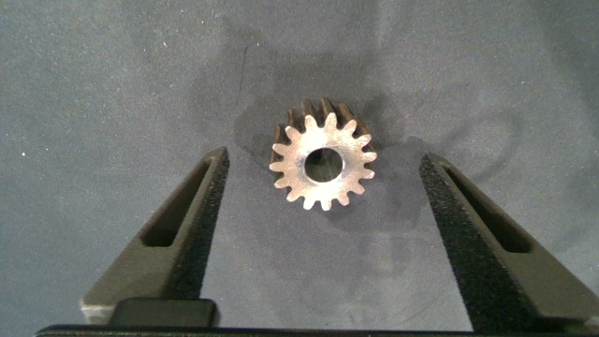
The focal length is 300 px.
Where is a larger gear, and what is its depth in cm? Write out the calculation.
Position in the image: (325, 137)
Edges: (272, 147), (371, 161)
Span in the image = √((371 - 272)² + (161 - 147)²) = 100 px
Actual span ≈ 3.9 cm
Depth = focal length · actual span / span in the image = 300 · 3.9 / 100 = 11.7 cm
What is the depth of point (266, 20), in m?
0.120
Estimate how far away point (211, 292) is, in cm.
18.2
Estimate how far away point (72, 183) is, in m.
0.145
